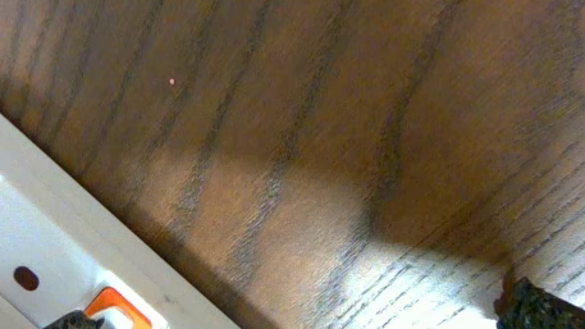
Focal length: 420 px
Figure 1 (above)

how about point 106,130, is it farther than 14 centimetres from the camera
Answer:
Nope.
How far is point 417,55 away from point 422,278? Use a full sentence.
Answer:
The real-world distance between point 417,55 and point 422,278 is approximately 5.2 centimetres.
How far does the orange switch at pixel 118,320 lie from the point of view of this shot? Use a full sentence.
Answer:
The scene depth at the orange switch at pixel 118,320 is 9.9 centimetres.
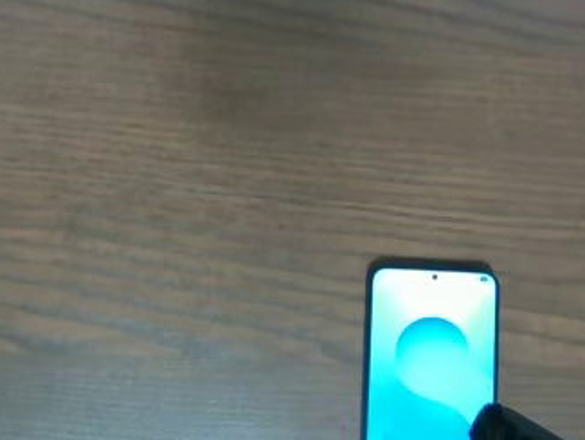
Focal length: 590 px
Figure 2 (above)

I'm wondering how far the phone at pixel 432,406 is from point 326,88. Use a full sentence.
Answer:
The Euclidean distance from point 326,88 to the phone at pixel 432,406 measures 19.2 centimetres.
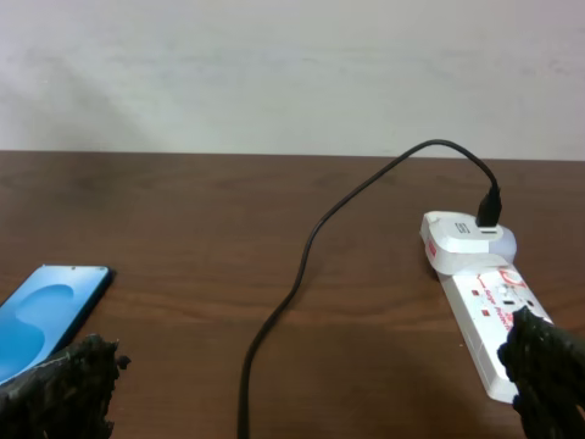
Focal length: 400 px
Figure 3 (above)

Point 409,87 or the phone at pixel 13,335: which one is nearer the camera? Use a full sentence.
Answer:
Between the phone at pixel 13,335 and point 409,87, the nearer to the camera turns out to be the phone at pixel 13,335.
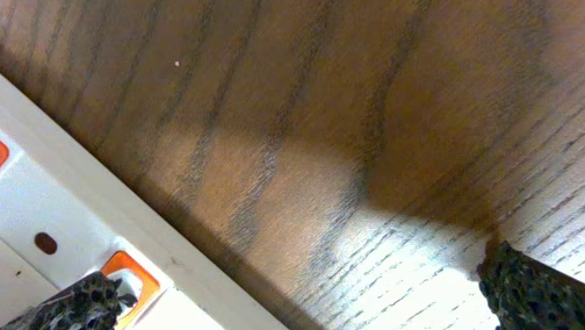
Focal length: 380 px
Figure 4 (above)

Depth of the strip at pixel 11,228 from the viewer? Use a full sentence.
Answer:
Relative to the camera, the strip at pixel 11,228 sits at a depth of 10.0 centimetres.
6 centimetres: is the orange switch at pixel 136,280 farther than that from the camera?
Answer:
Yep.
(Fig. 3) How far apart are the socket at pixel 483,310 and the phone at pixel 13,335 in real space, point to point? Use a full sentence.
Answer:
The distance from the socket at pixel 483,310 to the phone at pixel 13,335 is 36.1 centimetres.
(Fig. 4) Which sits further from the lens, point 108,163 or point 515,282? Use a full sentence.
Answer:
Given point 515,282 and point 108,163, the farther one from the lens is point 108,163.
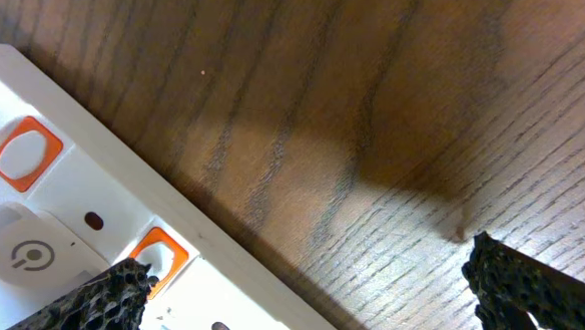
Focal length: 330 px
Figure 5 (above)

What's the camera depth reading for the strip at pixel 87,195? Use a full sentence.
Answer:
The distance between the camera and the strip at pixel 87,195 comes out to 10.5 centimetres.
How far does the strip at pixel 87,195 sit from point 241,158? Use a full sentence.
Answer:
The straight-line distance between point 241,158 and the strip at pixel 87,195 is 5.1 centimetres.
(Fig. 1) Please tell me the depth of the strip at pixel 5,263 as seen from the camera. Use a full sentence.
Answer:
The estimated depth of the strip at pixel 5,263 from the camera is 9.8 centimetres.
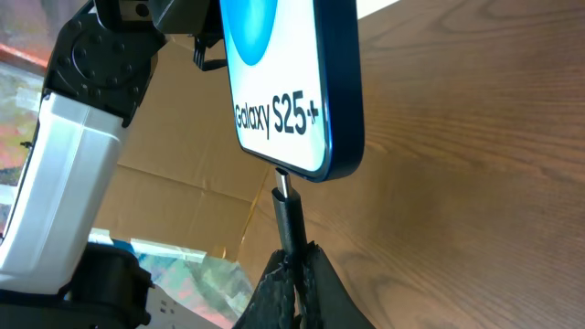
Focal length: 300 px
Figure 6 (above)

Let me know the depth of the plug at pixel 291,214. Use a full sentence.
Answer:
The scene depth at the plug at pixel 291,214 is 8.5 centimetres.
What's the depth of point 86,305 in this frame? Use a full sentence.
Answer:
Measured from the camera, point 86,305 is 27.7 centimetres away.
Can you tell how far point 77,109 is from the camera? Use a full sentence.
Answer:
The photo places point 77,109 at a depth of 21.3 centimetres.
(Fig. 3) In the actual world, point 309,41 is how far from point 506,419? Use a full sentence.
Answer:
The distance from point 309,41 to point 506,419 is 47.8 centimetres.
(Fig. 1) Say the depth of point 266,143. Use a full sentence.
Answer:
Point 266,143 appears at a camera distance of 10.1 centimetres.
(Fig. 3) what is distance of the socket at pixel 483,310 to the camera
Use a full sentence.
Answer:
The photo places the socket at pixel 483,310 at a depth of 30.0 centimetres.
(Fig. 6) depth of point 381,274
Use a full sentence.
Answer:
Relative to the camera, point 381,274 sits at a depth of 46.4 centimetres.
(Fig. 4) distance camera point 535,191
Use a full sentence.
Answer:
The camera sees point 535,191 at a depth of 9.1 centimetres.
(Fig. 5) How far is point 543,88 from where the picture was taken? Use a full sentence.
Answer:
Measured from the camera, point 543,88 is 8.7 centimetres away.
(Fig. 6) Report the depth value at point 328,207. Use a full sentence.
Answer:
The photo places point 328,207 at a depth of 64.5 centimetres.
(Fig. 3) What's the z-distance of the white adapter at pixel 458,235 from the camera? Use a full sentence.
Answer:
The camera is separated from the white adapter at pixel 458,235 by 34.1 centimetres.
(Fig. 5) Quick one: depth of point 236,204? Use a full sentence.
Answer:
Point 236,204 lies at roughly 11.9 centimetres from the camera.
